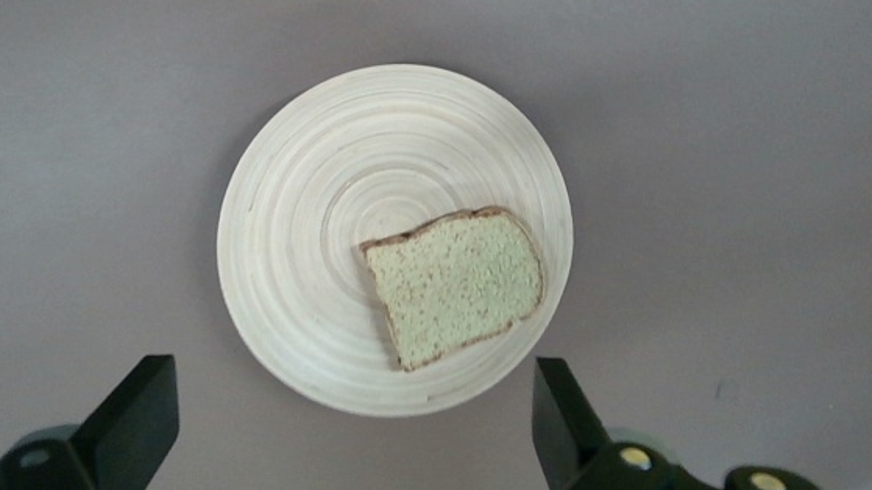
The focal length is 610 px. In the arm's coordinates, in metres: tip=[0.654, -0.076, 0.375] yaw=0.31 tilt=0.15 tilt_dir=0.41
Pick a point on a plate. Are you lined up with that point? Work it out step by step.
Plate: pixel (312, 189)
Where the gripper would land: (320, 206)
Offset right in the picture ≈ -0.007 m
Offset up in the picture ≈ 0.016 m
Picture right, in the arm's axes = (cos(yaw), sin(yaw)) = (cos(0.31), sin(0.31)) = (0.952, 0.305)
Picture up, in the arm's axes = (-sin(yaw), cos(yaw)) = (-0.305, 0.952)
Move = offset right · picture right + offset up · picture up = -0.007 · (0.952, 0.305) + 0.016 · (-0.305, 0.952) = (-0.012, 0.013) m
Target = tip + move = (0.654, -0.076) + (-0.012, 0.013) = (0.642, -0.063) m
Distance to move = √((-0.012)² + 0.013²) = 0.018 m
Lined up (within 0.02 m)? 0.018 < 0.02, so yes
